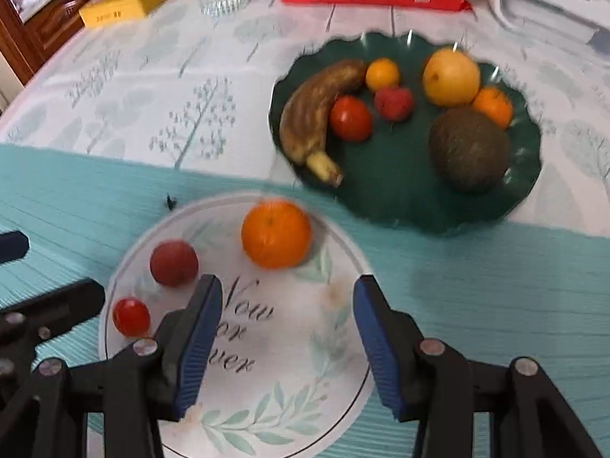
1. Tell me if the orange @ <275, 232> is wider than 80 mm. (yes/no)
no
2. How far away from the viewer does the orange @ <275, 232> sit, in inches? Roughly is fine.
approx. 8 in
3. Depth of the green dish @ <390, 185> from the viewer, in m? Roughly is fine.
approx. 0.24 m
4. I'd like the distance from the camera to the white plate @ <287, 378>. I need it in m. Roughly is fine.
approx. 0.18 m
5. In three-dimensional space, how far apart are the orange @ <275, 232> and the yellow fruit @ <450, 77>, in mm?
approx. 191 mm
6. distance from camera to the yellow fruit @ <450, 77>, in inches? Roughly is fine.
approx. 9 in
